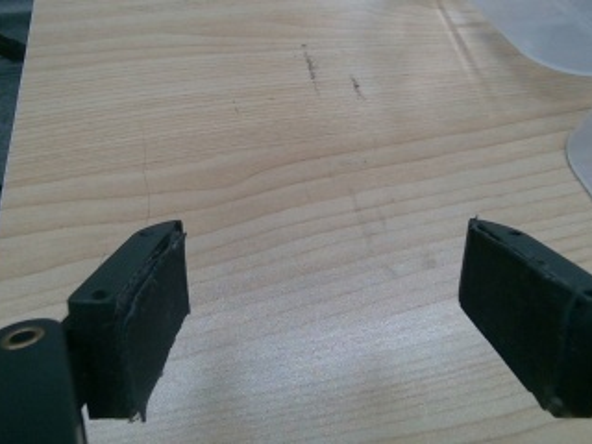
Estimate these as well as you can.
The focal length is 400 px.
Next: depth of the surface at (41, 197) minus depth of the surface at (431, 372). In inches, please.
Roughly 1.2 in.
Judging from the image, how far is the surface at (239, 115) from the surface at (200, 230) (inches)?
Roughly 2.8 in.
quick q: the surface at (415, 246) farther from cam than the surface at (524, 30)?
No.
